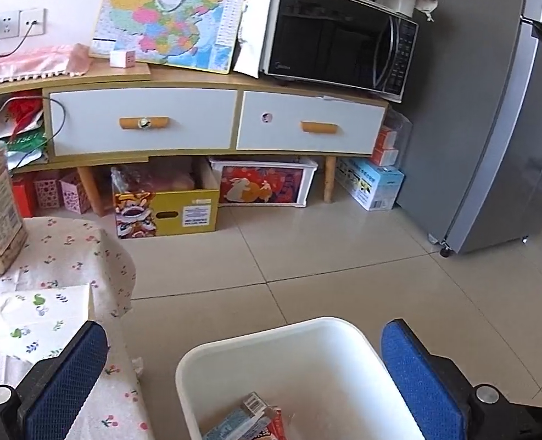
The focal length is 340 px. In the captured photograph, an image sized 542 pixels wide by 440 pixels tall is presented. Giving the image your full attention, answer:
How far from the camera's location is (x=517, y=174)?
2.962ft

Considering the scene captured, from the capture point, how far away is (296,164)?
3.475ft

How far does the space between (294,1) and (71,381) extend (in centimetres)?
84.4

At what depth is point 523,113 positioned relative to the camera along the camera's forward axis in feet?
2.43

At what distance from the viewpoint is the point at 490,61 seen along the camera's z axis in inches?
30.60

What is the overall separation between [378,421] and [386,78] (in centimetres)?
88.9

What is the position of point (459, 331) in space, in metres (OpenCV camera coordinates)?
(0.514, 0.294, 0.778)

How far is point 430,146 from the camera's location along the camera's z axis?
106.2cm

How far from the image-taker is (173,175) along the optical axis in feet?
3.30

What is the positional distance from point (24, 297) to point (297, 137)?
33.79 inches

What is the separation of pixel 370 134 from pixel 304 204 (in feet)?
1.06

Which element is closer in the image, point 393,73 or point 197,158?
point 393,73

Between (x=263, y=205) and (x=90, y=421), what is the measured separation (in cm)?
93.8

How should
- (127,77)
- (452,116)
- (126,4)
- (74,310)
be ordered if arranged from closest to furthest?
(74,310) < (127,77) < (126,4) < (452,116)

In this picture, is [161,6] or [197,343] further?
[161,6]

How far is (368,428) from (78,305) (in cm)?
36.1

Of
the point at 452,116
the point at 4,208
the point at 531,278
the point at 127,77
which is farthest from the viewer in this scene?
the point at 531,278

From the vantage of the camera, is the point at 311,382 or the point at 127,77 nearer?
the point at 311,382

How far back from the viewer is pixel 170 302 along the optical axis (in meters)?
0.71

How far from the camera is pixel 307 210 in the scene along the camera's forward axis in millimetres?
1136

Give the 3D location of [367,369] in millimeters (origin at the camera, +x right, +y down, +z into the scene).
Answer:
(117, 175, 363)

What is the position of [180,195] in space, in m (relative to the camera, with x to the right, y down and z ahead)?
(-0.229, -0.065, 0.843)

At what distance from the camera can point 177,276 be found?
77.6 cm
